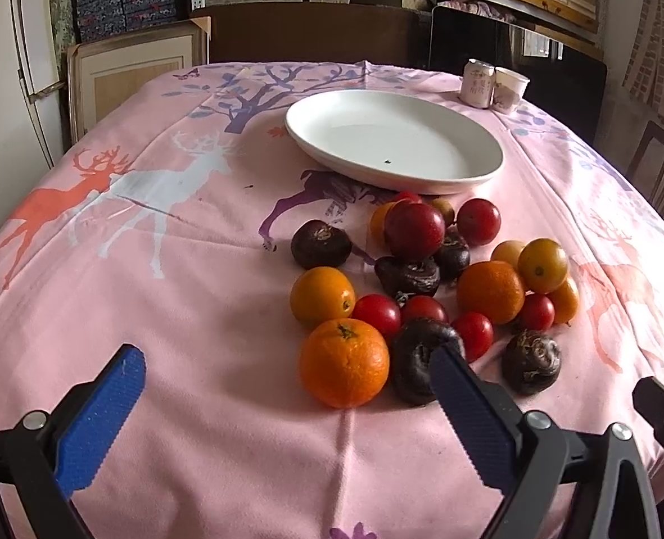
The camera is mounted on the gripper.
Operator: Between the spot at pixel (234, 436) and the spot at pixel (423, 410), how far is it, in cm? A rough figure will do.
Robot: 9 cm
Operator: The spot at pixel (234, 436) is it farther from camera than the spot at pixel (85, 387)? Return a boolean.
Robot: True
Operator: I'm checking: the spot at pixel (478, 429) further than 4.1 cm from the camera? Return a boolean.
Robot: True
